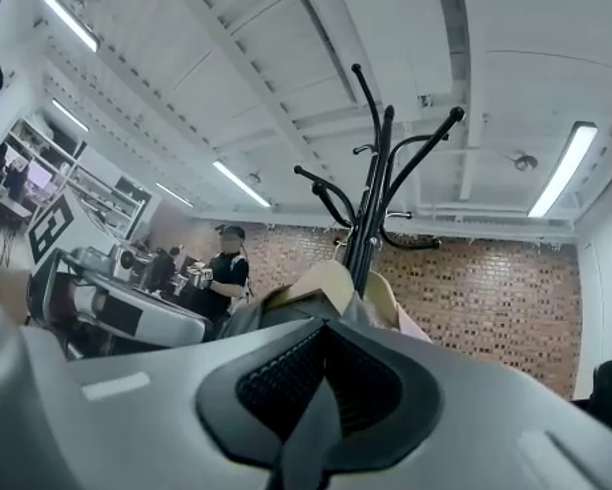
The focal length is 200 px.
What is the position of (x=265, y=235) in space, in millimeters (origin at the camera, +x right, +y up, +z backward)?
(-840, 200, -4130)

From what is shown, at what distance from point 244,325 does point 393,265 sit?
8.406ft

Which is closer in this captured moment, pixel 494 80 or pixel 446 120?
pixel 446 120

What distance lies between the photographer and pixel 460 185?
174.8 centimetres

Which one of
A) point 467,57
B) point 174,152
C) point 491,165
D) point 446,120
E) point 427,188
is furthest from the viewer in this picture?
point 174,152

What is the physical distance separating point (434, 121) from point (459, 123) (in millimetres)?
232

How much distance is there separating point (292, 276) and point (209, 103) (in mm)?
2800

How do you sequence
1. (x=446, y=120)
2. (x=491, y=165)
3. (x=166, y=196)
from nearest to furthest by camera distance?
(x=446, y=120)
(x=491, y=165)
(x=166, y=196)

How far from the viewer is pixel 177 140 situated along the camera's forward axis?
3101 mm

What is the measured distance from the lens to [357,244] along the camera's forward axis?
0.34 meters

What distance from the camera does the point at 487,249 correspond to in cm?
194.6

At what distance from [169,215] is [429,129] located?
21.235 feet

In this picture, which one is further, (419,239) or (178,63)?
(419,239)

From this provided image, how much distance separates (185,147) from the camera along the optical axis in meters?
3.23

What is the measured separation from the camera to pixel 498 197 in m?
1.78

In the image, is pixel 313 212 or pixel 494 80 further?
pixel 313 212

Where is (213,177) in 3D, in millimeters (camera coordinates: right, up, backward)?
(-2038, 1422, -4073)

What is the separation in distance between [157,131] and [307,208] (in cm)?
325.1

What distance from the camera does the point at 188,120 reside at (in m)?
2.48

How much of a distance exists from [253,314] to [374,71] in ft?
4.70

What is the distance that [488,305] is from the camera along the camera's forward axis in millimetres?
1745

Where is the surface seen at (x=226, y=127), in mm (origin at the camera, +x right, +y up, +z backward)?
(-1121, 1582, -2417)

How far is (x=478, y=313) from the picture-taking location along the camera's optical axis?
1.78 m
